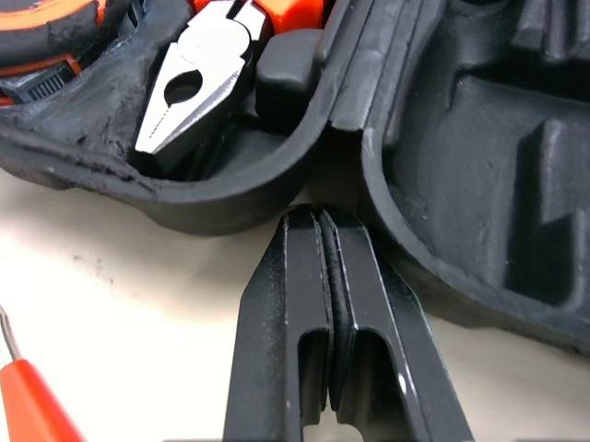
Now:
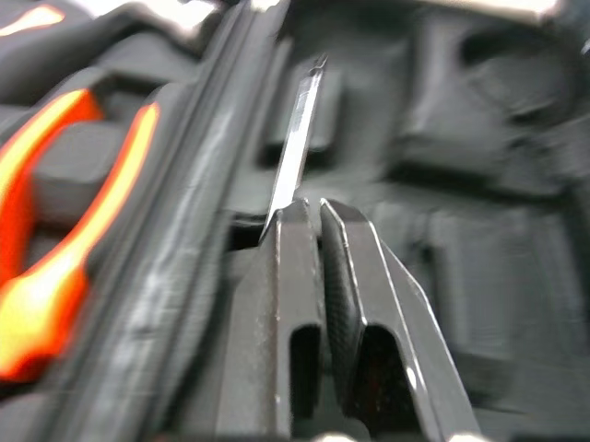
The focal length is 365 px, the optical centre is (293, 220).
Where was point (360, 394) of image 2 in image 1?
on the gripper
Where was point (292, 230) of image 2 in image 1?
moved
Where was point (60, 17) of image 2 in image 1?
out of view
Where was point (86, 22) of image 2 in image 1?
out of view
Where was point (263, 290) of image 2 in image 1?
on the gripper
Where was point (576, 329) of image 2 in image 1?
out of view
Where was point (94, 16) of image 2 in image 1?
out of view
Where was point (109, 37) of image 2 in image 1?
out of view
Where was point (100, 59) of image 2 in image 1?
out of view
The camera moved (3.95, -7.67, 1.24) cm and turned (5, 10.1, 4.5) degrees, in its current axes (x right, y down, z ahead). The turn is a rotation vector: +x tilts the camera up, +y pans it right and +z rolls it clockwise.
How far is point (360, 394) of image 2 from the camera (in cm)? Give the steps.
Same point in image 1: it moves with the camera, so can't triangulate
Depth by eye ≈ 6.6 cm
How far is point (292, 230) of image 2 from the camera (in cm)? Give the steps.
Same point in image 1: it moved, so can't triangulate
Depth by eye ≈ 7.5 cm
